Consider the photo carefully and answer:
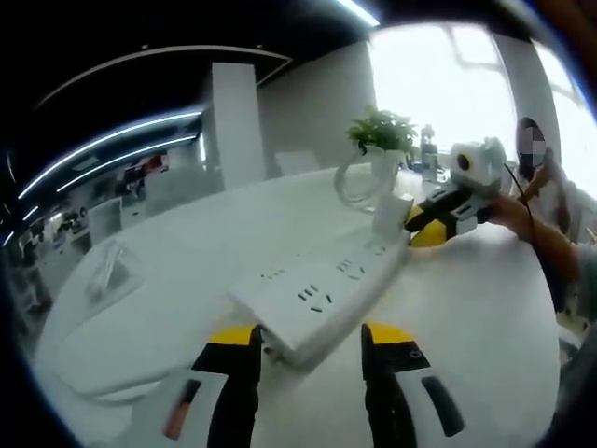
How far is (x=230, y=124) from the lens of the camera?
234.1cm

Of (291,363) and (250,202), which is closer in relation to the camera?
(291,363)

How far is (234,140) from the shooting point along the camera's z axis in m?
2.451

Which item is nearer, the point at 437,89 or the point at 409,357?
the point at 409,357

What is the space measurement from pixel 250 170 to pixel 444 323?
2.973m

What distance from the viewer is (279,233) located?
0.311 metres

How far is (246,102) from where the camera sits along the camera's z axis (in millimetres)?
2373

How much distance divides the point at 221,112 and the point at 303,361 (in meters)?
2.969

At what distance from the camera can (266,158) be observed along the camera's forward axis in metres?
3.121

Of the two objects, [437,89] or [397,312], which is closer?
[397,312]

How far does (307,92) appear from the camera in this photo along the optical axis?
2.311 metres

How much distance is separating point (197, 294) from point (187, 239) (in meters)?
0.192

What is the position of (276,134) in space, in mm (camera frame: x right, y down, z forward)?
(-485, -1618, 2937)

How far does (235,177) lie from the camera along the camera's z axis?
2.624 meters

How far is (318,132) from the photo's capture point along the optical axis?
97.81 inches

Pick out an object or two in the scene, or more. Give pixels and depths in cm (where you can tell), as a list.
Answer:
- white charger [391,217]: 22.4 cm
- bottle [429,155]: 65.6 cm
- round white table [206,244]: 29.9 cm
- long white power strip [327,289]: 15.1 cm
- clear plastic packet [113,271]
- potted plant [382,140]: 77.7 cm

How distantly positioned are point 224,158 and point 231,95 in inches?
38.32

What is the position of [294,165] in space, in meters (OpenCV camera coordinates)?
(-0.092, -0.526, 1.472)
